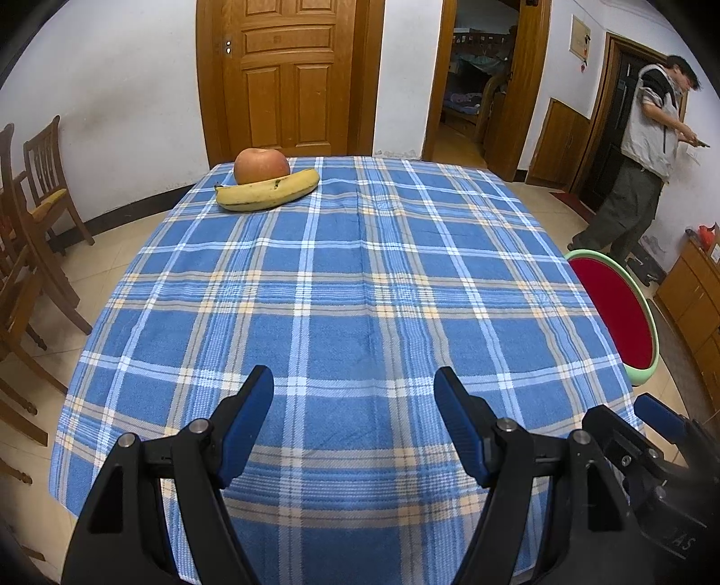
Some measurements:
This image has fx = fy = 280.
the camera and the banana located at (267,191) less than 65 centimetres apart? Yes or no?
Yes.

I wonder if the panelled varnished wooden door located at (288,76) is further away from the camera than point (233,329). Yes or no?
Yes.

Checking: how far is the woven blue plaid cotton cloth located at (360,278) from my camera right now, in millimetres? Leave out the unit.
243

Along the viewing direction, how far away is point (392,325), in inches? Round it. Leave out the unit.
8

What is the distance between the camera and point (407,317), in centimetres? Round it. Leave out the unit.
22

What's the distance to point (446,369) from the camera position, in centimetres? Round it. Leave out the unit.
11

